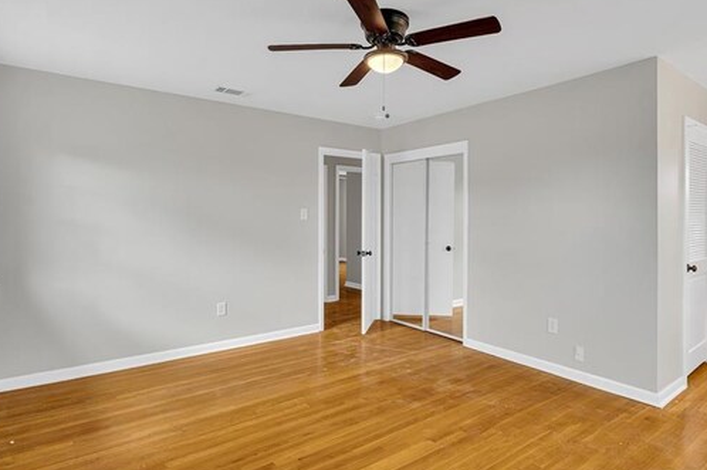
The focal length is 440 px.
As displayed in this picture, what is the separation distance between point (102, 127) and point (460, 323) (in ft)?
13.8

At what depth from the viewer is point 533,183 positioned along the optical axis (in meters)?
3.77

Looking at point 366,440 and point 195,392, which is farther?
point 195,392

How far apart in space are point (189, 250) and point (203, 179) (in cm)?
69

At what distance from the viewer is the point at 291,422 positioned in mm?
2906

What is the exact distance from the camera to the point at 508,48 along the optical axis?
2.84 m

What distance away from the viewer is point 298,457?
248 cm

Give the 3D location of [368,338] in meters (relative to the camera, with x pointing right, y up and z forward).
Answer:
(0.18, -1.13, 4.83)

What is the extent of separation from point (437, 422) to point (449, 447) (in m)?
0.32

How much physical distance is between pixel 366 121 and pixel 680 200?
3.27 metres

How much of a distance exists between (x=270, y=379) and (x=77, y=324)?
1646mm

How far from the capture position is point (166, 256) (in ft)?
13.7

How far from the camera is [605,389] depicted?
10.6 ft

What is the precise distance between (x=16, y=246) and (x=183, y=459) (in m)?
2.26

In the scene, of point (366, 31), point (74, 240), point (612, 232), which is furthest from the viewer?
point (74, 240)

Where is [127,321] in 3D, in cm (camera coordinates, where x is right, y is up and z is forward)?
(-195, -75, 401)

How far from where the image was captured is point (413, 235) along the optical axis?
17.4ft

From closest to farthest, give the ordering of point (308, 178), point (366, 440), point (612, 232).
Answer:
point (366, 440) < point (612, 232) < point (308, 178)

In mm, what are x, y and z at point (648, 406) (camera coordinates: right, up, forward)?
(2071, -1205, 2943)

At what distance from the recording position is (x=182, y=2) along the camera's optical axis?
7.84 feet

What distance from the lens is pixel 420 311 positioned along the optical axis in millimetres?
5411

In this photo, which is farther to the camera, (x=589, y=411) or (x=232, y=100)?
(x=232, y=100)

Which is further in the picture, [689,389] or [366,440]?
[689,389]
